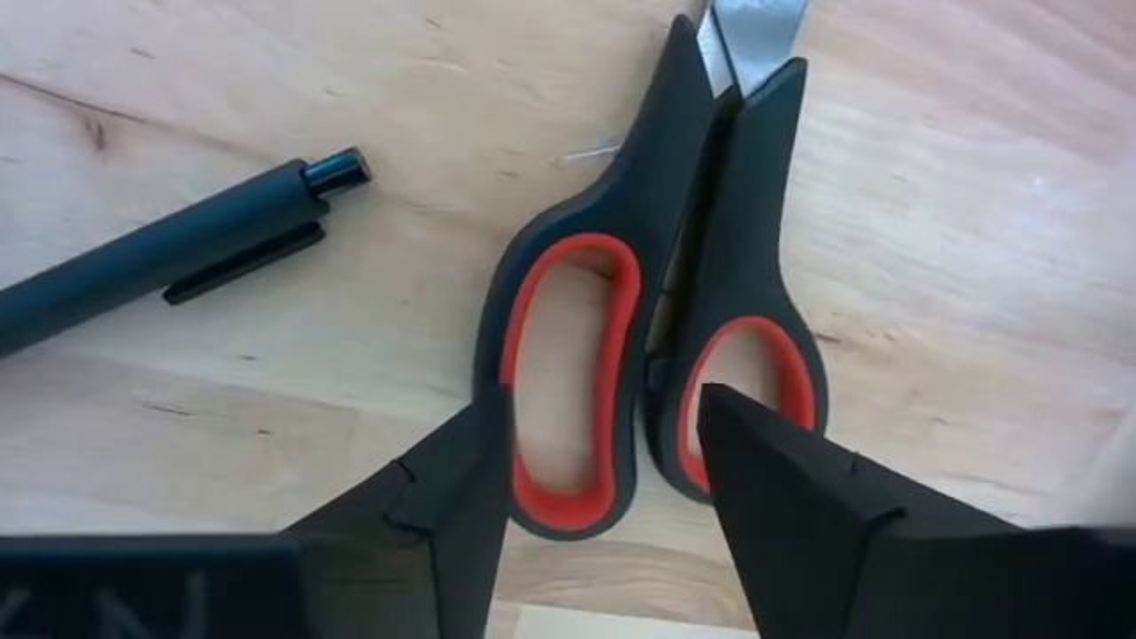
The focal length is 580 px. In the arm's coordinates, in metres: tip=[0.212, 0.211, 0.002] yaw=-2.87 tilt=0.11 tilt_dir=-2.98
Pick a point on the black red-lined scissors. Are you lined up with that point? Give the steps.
Black red-lined scissors: at (714, 293)
Spot straight below the gripper: (617, 404)
Offset right in the image ≈ 0.018 m
Offset up in the image ≈ 0.022 m
Image right, in the arm's axes = (cos(yaw), sin(yaw)) = (cos(-2.87), sin(-2.87)) = (-0.963, -0.268)
Image up, in the arm's axes = (-sin(yaw), cos(yaw)) = (0.268, -0.963)
Move = offset right * image right + offset up * image up = 0.018 * (-0.963, -0.268) + 0.022 * (0.268, -0.963) = (-0.011, -0.026) m
Goal = tip + move = (0.212, 0.211) + (-0.011, -0.026) = (0.201, 0.185) m
Distance to move = sqrt((-0.011)^2 + (-0.026)^2) = 0.028 m
Lined up (within 0.02 m)? 0.028 >= 0.02, so no
